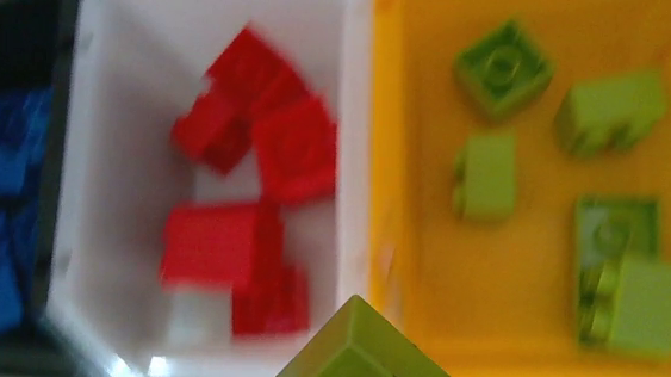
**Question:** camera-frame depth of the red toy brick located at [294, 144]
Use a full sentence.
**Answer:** From where the picture was taken, the red toy brick located at [294, 144] is about 0.185 metres away.

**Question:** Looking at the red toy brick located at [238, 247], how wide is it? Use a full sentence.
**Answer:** A gripper closing on the red toy brick located at [238, 247] needs an opening of about 0.033 metres.

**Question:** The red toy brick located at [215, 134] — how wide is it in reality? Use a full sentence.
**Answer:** To grasp the red toy brick located at [215, 134], the gripper must open about 0.034 metres.

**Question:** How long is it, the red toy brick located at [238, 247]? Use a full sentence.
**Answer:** The overall length of the red toy brick located at [238, 247] works out to 0.047 metres.

